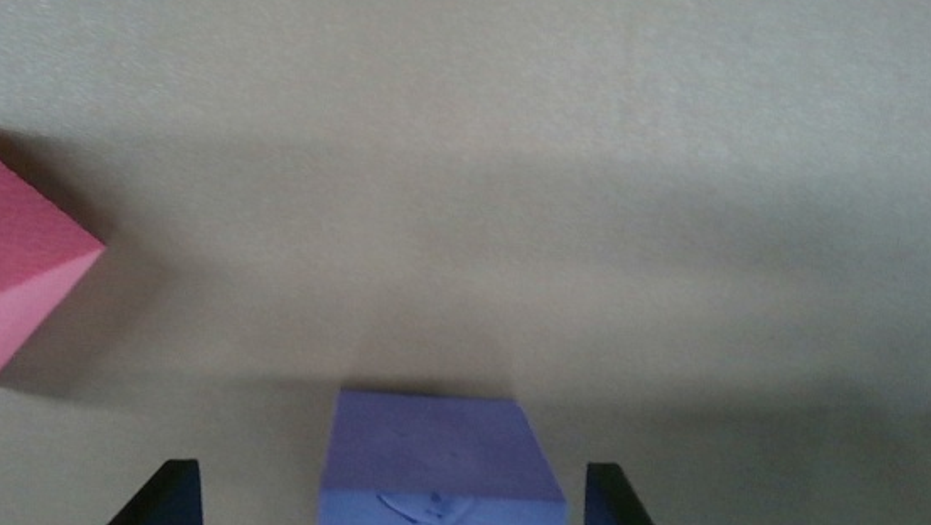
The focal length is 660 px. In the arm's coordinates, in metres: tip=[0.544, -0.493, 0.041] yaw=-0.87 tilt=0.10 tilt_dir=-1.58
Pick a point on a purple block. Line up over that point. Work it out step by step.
Purple block: pixel (432, 515)
Spot straight below the gripper: (392, 499)
Offset right in the image: about 0.009 m
Offset up in the image: about 0.003 m
Image right, in the arm's axes = (cos(yaw), sin(yaw)) = (cos(-0.87), sin(-0.87)) = (0.645, -0.764)
Image up, in the arm's axes = (-sin(yaw), cos(yaw)) = (0.764, 0.645)
Move = offset right * image right + offset up * image up = 0.009 * (0.645, -0.764) + 0.003 * (0.764, 0.645) = (0.008, -0.005) m
New position = tip + move = (0.544, -0.493) + (0.008, -0.005) = (0.552, -0.498) m
Length of the move = sqrt(0.008^2 + (-0.005)^2) = 0.009 m
Already lined up (within 0.02 m)? 0.009 < 0.02, so yes
